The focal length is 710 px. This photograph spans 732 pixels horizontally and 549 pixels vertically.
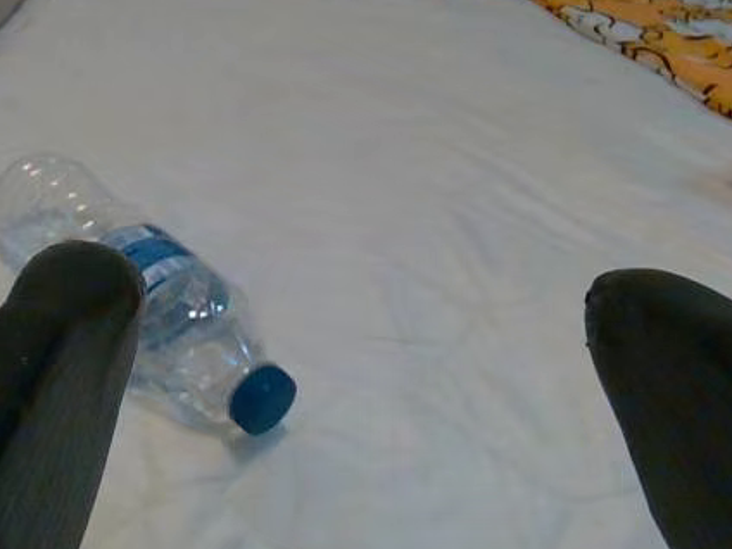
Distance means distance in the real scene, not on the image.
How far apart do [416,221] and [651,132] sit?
1.121ft

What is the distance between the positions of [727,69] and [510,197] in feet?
1.66

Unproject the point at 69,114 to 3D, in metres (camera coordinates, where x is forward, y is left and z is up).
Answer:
(0.560, 0.246, 0.132)

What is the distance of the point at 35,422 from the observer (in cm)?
6.5

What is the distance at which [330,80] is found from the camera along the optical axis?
28.07 inches

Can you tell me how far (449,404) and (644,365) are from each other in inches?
10.74

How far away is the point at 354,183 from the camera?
1.753 ft

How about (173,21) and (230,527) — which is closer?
(230,527)

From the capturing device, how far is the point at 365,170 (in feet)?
1.82

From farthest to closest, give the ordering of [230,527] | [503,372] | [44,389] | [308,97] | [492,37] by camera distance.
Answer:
[492,37] → [308,97] → [503,372] → [230,527] → [44,389]

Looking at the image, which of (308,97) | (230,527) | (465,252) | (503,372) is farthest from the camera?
(308,97)

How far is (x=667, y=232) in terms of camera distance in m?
0.54

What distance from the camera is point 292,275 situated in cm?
42.5

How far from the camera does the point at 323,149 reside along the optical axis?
57.5 centimetres

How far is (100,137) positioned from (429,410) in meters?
0.35

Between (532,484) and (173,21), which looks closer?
(532,484)

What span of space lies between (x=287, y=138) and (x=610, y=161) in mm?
287

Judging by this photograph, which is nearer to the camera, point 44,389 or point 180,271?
point 44,389

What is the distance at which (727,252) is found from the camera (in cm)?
52.9

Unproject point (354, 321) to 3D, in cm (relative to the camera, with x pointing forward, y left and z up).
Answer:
(39.8, 0.7, -2.6)

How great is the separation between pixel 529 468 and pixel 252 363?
0.451ft

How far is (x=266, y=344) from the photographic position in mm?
369

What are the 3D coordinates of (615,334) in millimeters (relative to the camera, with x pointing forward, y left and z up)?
(99, -34, -8)
